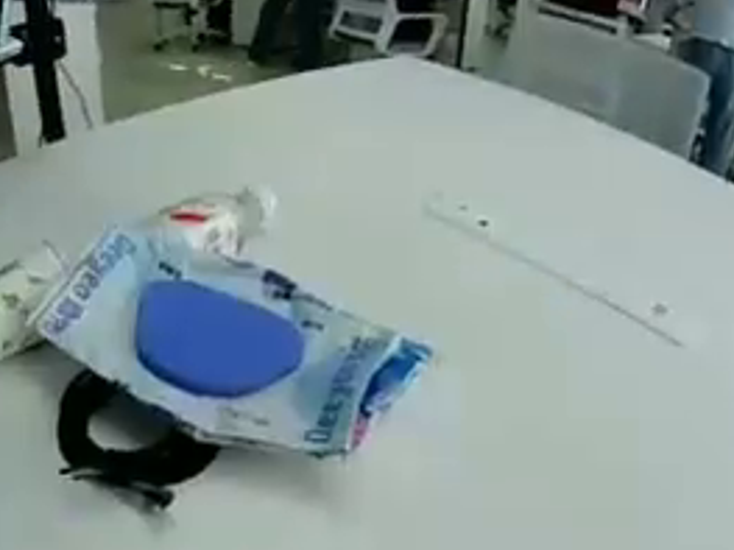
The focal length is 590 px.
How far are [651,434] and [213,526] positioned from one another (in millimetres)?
304

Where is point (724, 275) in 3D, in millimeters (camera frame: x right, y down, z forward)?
(422, -14, 603)

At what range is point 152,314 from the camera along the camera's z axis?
13.93 inches

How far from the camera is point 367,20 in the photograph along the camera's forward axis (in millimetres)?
2950

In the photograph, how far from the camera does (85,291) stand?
13.83 inches

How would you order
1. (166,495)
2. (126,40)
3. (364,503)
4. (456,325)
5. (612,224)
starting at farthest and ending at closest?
(126,40) > (612,224) > (456,325) > (364,503) > (166,495)

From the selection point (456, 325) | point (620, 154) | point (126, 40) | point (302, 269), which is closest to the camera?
point (456, 325)

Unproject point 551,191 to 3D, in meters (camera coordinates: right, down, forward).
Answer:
(0.228, -0.106, 0.701)

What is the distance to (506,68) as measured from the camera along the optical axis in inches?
47.70

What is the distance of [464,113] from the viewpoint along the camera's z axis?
928 millimetres

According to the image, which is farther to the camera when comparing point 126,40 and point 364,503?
point 126,40

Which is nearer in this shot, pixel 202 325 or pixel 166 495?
pixel 166 495

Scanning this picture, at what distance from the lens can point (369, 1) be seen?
2900 mm

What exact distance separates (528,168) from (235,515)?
23.97 inches

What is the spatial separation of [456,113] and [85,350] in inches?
28.92

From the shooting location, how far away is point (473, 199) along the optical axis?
64.5 cm

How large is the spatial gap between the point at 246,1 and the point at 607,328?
4332 mm

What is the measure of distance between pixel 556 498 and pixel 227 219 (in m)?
0.317

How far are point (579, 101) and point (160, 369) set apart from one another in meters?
1.080

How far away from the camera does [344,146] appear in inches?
28.87

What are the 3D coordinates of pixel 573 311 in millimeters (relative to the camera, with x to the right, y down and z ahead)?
(180, 27, 490)

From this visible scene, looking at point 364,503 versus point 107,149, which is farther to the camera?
point 107,149

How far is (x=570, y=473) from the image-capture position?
34.1 centimetres
